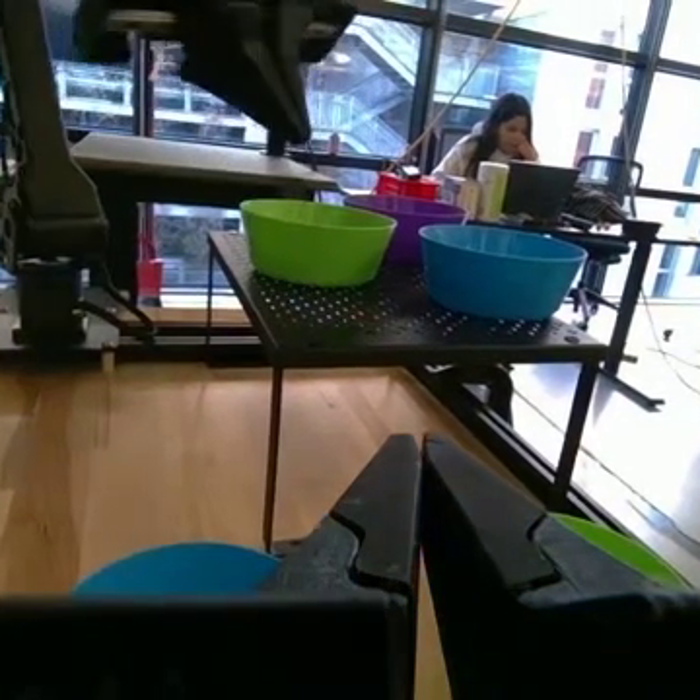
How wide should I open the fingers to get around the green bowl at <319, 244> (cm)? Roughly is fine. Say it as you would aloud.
ten centimetres
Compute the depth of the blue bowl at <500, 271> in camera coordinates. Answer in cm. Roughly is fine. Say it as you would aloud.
forty-one centimetres
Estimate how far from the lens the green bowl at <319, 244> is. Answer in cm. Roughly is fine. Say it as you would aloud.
forty-four centimetres
